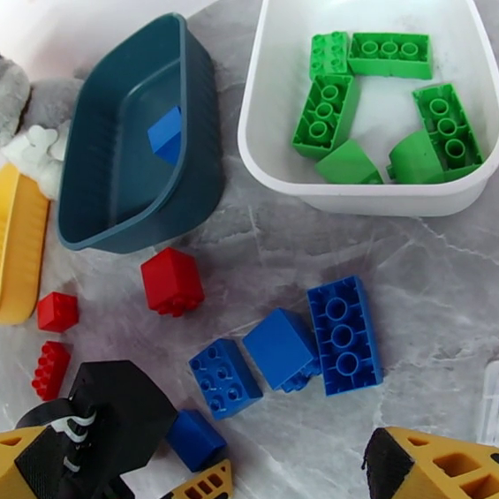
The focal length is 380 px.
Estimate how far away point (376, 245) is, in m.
0.22
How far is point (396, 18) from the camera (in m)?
0.23
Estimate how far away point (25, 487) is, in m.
0.07
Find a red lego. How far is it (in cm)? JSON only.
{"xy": [170, 273], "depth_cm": 27.3}
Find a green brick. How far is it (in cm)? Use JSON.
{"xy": [376, 55], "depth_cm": 21.5}
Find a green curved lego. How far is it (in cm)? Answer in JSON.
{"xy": [329, 47], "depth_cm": 23.5}
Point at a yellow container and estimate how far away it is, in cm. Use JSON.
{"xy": [8, 243], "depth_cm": 41.2}
